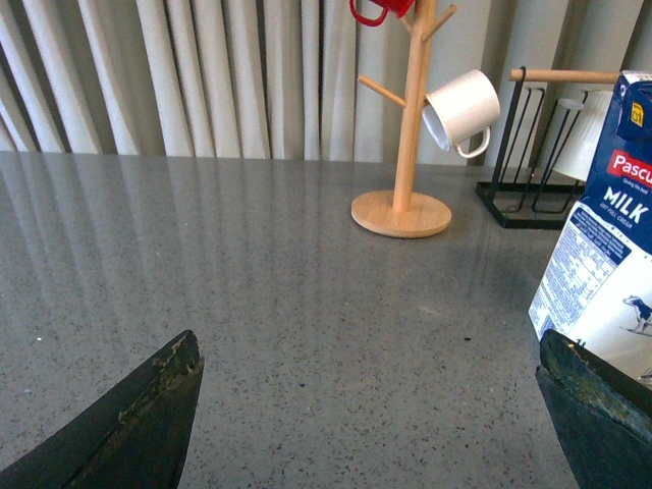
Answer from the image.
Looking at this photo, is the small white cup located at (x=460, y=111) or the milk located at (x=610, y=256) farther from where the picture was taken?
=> The small white cup, it's more distant.
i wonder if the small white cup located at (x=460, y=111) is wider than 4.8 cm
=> Yep
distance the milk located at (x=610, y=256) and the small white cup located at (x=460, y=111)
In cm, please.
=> It's about 23.9 cm.
